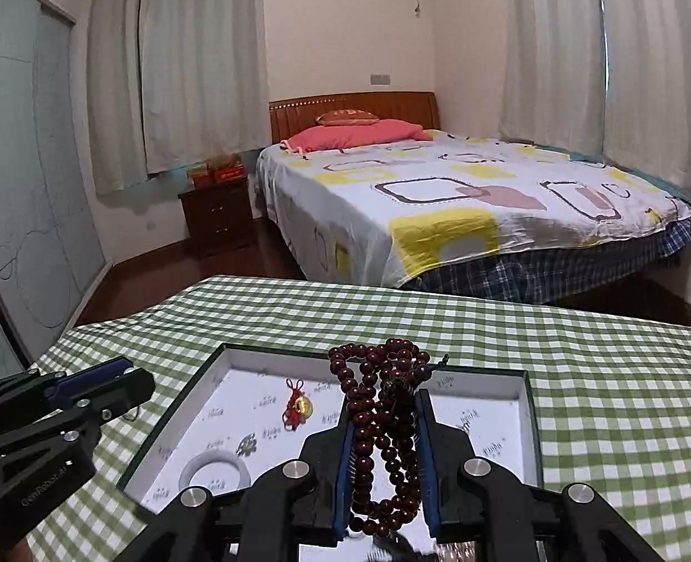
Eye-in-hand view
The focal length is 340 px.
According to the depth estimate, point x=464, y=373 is twenty-nine centimetres from the camera.
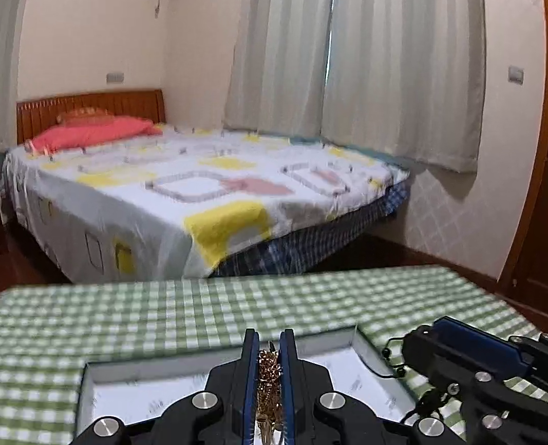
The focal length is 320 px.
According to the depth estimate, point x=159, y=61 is two hundred fifty-nine centimetres from the camera.
